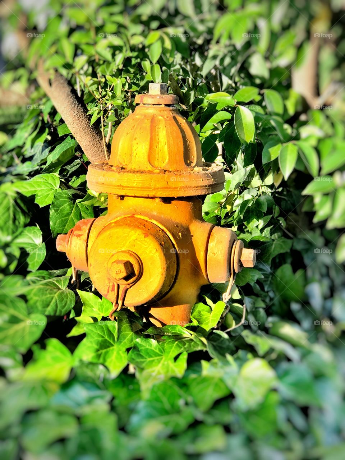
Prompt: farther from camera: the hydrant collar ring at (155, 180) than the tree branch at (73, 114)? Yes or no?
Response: no

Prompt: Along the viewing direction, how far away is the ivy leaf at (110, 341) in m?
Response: 1.32 meters

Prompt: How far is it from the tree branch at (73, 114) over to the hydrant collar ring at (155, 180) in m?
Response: 0.39 meters

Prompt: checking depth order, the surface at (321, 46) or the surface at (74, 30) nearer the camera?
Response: the surface at (321, 46)

